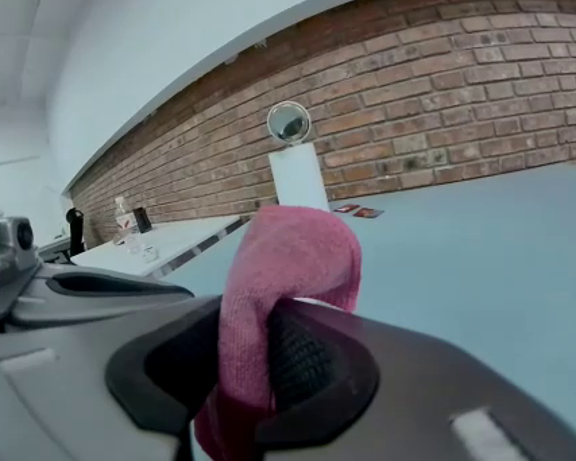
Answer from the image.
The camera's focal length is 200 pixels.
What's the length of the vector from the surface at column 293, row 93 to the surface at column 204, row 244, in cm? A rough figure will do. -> Roughly 67cm in a straight line.
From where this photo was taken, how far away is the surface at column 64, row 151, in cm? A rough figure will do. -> Somewhere near 143cm.
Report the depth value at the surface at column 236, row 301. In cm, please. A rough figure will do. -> About 9cm.
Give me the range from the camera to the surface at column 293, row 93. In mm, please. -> I'd say 652mm.
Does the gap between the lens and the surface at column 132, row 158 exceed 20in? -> yes
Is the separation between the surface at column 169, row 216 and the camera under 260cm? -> yes
